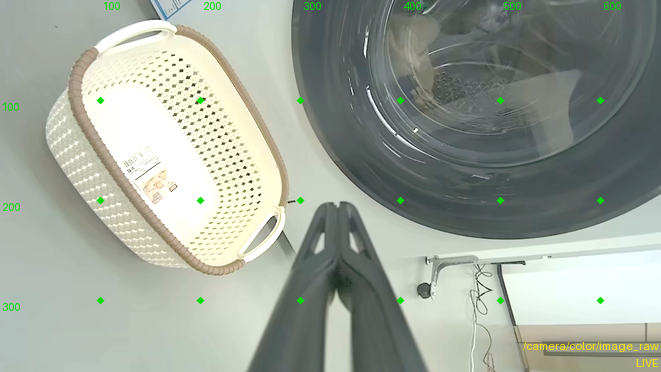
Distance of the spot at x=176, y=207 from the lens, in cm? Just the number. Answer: 50
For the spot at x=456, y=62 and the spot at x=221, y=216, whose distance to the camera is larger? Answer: spot at x=221, y=216
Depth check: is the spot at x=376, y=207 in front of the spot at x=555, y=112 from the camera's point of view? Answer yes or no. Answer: No.
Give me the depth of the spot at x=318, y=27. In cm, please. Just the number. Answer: 40
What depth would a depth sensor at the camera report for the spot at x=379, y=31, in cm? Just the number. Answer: 43
